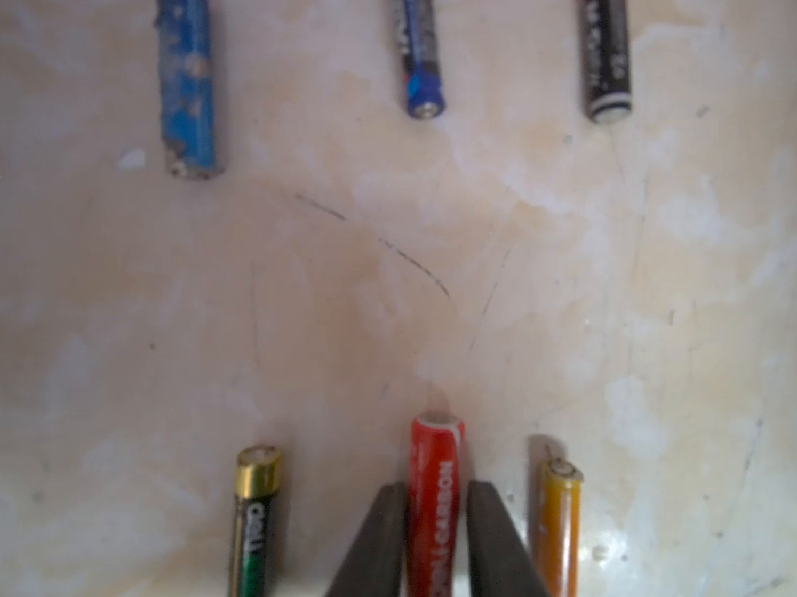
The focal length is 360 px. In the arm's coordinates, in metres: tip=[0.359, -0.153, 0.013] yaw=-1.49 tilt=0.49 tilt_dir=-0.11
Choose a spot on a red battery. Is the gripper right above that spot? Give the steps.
Red battery: at (437, 428)
Spot straight below the gripper: (433, 502)
Offset right in the image ≈ 0.001 m
Offset up in the image ≈ 0.019 m
Image right, in the arm's axes = (cos(yaw), sin(yaw)) = (cos(-1.49), sin(-1.49)) = (0.081, -0.997)
Image up, in the arm's axes = (-sin(yaw), cos(yaw)) = (0.997, 0.081)
Move = offset right × image right + offset up × image up = 0.001 × (0.081, -0.997) + 0.019 × (0.997, 0.081) = (0.019, 0.001) m
Target = tip + move = (0.359, -0.153) + (0.019, 0.001) = (0.378, -0.152) m
Length of the move = √(0.019² + 0.001²) = 0.019 m
Lined up (within 0.02 m)? 0.019 < 0.02, so yes
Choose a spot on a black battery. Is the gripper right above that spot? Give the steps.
Black battery: at (607, 55)
Spot straight below the gripper: (433, 502)
Offset right in the image ≈ 0.046 m
Offset up in the image ≈ 0.110 m
Image right, in the arm's axes = (cos(yaw), sin(yaw)) = (cos(-1.49), sin(-1.49)) = (0.081, -0.997)
Image up, in the arm's axes = (-sin(yaw), cos(yaw)) = (0.997, 0.081)
Move = offset right × image right + offset up × image up = 0.046 × (0.081, -0.997) + 0.110 × (0.997, 0.081) = (0.113, -0.037) m
Target = tip + move = (0.359, -0.153) + (0.113, -0.037) = (0.472, -0.190) m
Length of the move = √(0.113² + (-0.037)²) = 0.119 m
Lined up (within 0.02 m)? 0.119 ≥ 0.02, so no
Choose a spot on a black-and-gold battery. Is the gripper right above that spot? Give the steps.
Black-and-gold battery: at (259, 461)
Spot straight below the gripper: (433, 502)
Offset right in the image ≈ -0.044 m
Offset up in the image ≈ 0.013 m
Image right, in the arm's axes = (cos(yaw), sin(yaw)) = (cos(-1.49), sin(-1.49)) = (0.081, -0.997)
Image up, in the arm's axes = (-sin(yaw), cos(yaw)) = (0.997, 0.081)
Move = offset right × image right + offset up × image up = -0.044 × (0.081, -0.997) + 0.013 × (0.997, 0.081) = (0.009, 0.045) m
Target = tip + move = (0.359, -0.153) + (0.009, 0.045) = (0.368, -0.108) m
Length of the move = √(0.009² + 0.045²) = 0.046 m
Lined up (within 0.02 m)? 0.046 ≥ 0.02, so no
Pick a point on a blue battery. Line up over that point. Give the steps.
Blue battery: at (184, 40)
Spot straight below the gripper: (433, 502)
Offset right in the image ≈ -0.059 m
Offset up in the image ≈ 0.107 m
Image right, in the arm's axes = (cos(yaw), sin(yaw)) = (cos(-1.49), sin(-1.49)) = (0.081, -0.997)
Image up, in the arm's axes = (-sin(yaw), cos(yaw)) = (0.997, 0.081)
Move = offset right × image right + offset up × image up = -0.059 × (0.081, -0.997) + 0.107 × (0.997, 0.081) = (0.102, 0.067) m
Target = tip + move = (0.359, -0.153) + (0.102, 0.067) = (0.461, -0.086) m
Length of the move = √(0.102² + 0.067²) = 0.122 m
Already lined up (within 0.02 m)? 0.122 ≥ 0.02, so no
